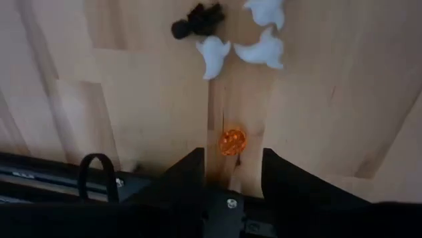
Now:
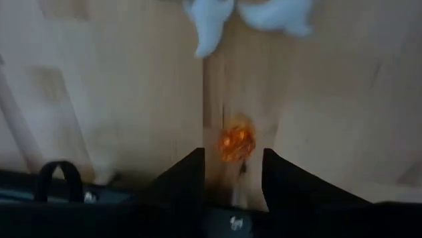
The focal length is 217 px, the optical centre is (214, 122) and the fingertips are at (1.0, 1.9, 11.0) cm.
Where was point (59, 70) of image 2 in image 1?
[100, 84]
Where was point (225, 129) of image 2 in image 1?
[224, 131]
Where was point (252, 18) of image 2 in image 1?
[243, 55]
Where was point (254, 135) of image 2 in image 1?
[246, 136]
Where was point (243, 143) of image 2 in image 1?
[237, 142]
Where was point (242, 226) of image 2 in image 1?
[236, 206]
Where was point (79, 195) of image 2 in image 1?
[113, 181]
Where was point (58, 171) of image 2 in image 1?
[96, 161]
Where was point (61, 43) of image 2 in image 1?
[103, 65]
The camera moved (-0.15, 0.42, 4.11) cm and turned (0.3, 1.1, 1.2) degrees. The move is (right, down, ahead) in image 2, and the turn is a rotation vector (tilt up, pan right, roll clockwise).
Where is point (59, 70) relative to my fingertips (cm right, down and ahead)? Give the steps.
Match in image 1: (100, 84)
Lens distortion: small
Without the rotation = (100, 84) rotated by (-0.3, -1.1, -1.2) degrees = (94, 87)
Disparity in x = 94 - 59 = 35 px
Pixels from centre = 94 - 214 = -120 px
Depth = (focal length · move right - pixels from centre · move ahead) / disparity = (217 · (-0.15) - (-120) · 4.11) / 35 = (-32.55 - (-493.2)) / 35 = 460.65 / 35 = 13.2 cm
Right of the camera ≈ -9.6 cm
Down from the camera ≈ -3.2 cm
Offset = (right, down, depth) - fingertips = (-9.6, -3.2, 13.2) - (1.0, 1.9, 11.0) = (-10.6, -5.1, 2.2) cm
Between the fingers? no
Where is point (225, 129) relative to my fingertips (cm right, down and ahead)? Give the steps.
Match in image 1: (224, 131)
Lens distortion: small
Without the rotation = (224, 131) rotated by (-0.3, -1.1, -1.2) degrees = (220, 132)
Disparity in x = 220 - 225 = -5 px, too small to triangulate
Estimated depth ≈ 12.9 cm
Right of the camera = (x - centre x) · depth / focal length = (225 - 214) · 12.9 / 217 = 0.7 cm
Down from the camera = (y - centre y) · depth / focal length = (129 - 122) · 12.9 / 217 = 0.4 cm
Offset = (right, down, depth) - fingertips = (0.7, 0.4, 12.9) - (1.0, 1.9, 11.0) = (-0.3, -1.5, 1.9) cm
Between the fingers? no
